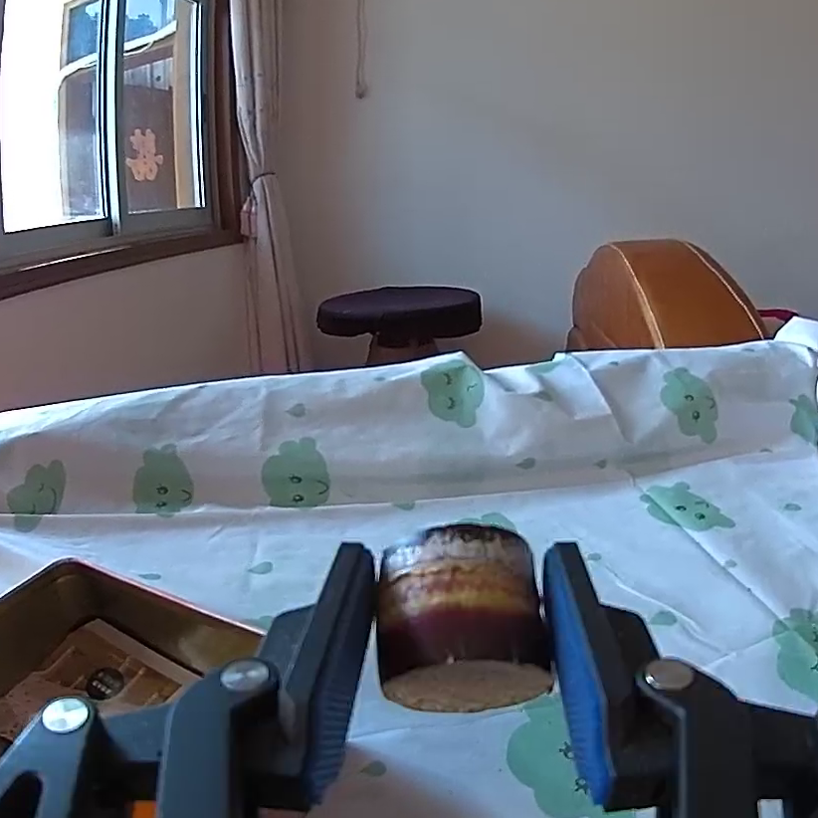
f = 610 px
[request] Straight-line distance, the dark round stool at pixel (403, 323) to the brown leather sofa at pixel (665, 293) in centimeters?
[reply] 97.6
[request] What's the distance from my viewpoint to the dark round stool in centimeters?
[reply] 204.8
